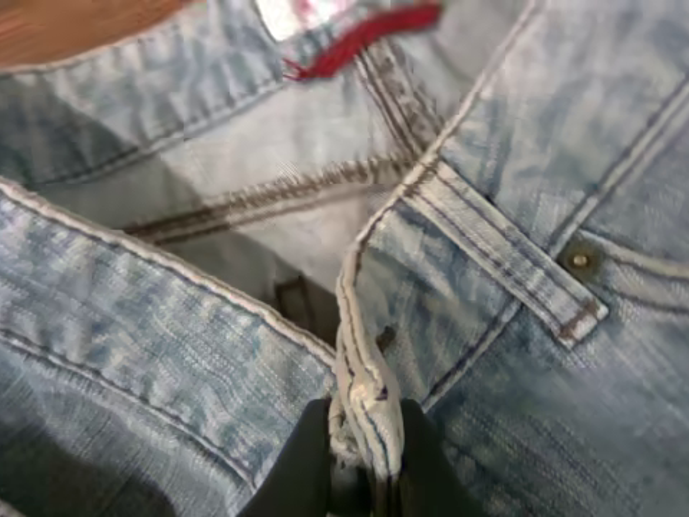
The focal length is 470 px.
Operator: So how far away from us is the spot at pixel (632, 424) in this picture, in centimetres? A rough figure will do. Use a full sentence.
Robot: From the viewpoint of this photo, the spot at pixel (632, 424) is 11 centimetres away.
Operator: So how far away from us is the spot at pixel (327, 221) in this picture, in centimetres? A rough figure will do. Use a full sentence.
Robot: From the viewpoint of this photo, the spot at pixel (327, 221) is 14 centimetres away.
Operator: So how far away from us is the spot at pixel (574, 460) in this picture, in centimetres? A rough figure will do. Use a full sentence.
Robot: From the viewpoint of this photo, the spot at pixel (574, 460) is 11 centimetres away.
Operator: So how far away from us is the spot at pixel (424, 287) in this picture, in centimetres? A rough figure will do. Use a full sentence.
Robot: From the viewpoint of this photo, the spot at pixel (424, 287) is 12 centimetres away.
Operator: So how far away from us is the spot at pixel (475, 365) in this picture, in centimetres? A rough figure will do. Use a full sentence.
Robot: From the viewpoint of this photo, the spot at pixel (475, 365) is 11 centimetres away.
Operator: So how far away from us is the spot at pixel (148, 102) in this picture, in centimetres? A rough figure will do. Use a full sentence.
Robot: From the viewpoint of this photo, the spot at pixel (148, 102) is 15 centimetres away.
